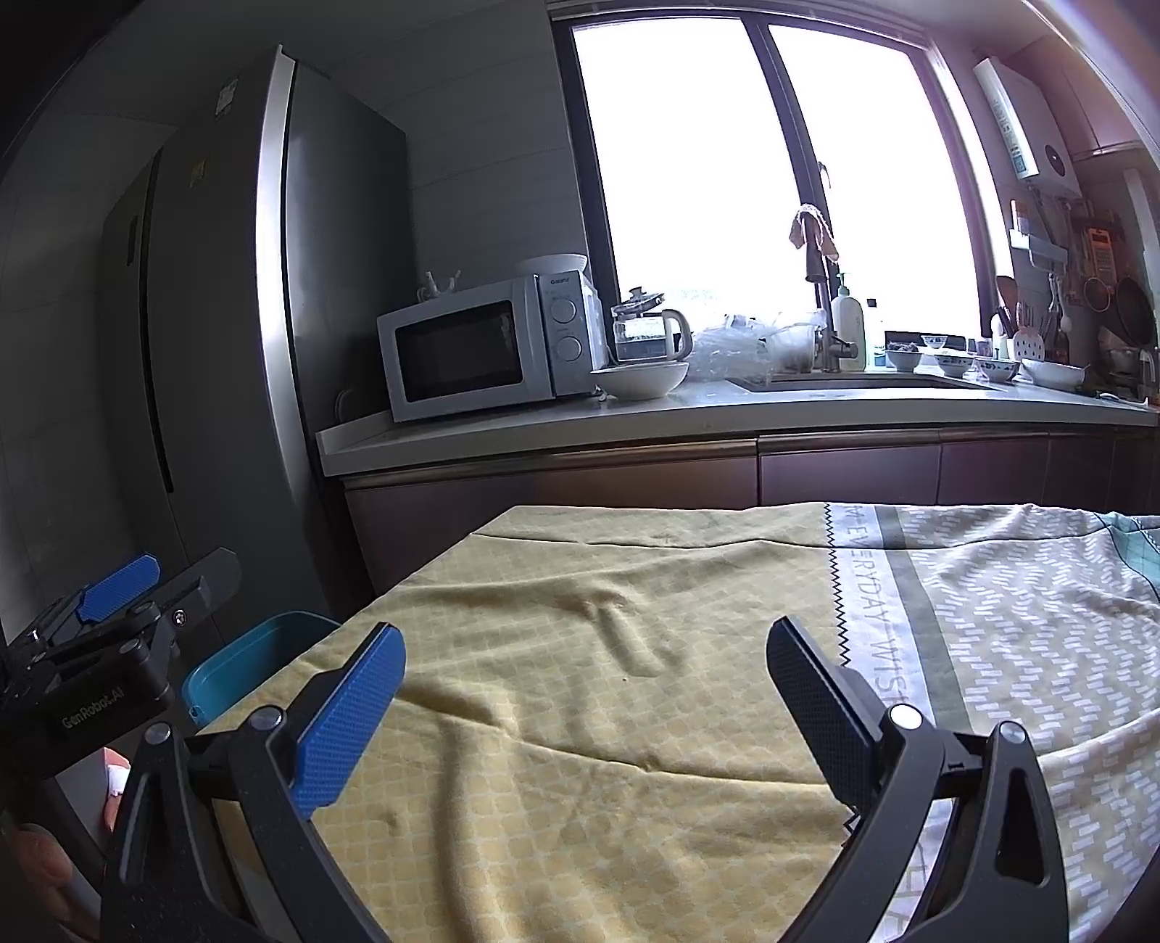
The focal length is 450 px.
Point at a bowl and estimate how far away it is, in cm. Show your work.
Pixel: (630, 381)
Edges: (598, 386), (684, 377)
Apparent span = √((684 − 598)² + (386 − 377)²) = 86 px
Physical span ≈ 15.7 cm
Depth = focal length × physical span ÷ apparent span = 450 × 15.7 ÷ 86 = 82.2 cm
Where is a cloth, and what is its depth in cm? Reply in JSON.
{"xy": [589, 757], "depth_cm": 19.0}
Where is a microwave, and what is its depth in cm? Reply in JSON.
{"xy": [525, 339], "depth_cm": 78.8}
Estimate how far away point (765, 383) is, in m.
0.971
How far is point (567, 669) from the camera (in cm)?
25.7
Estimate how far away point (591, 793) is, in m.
0.169
